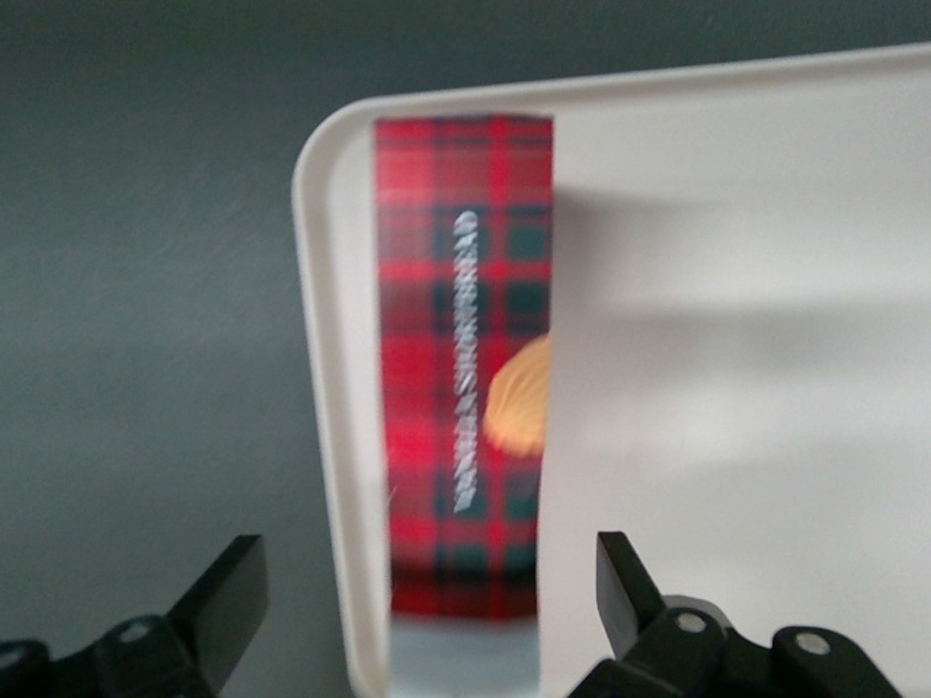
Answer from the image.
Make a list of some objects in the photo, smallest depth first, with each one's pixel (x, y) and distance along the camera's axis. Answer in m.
red plaid box: [464, 204]; 0.132 m
white plastic tray: [741, 384]; 0.230 m

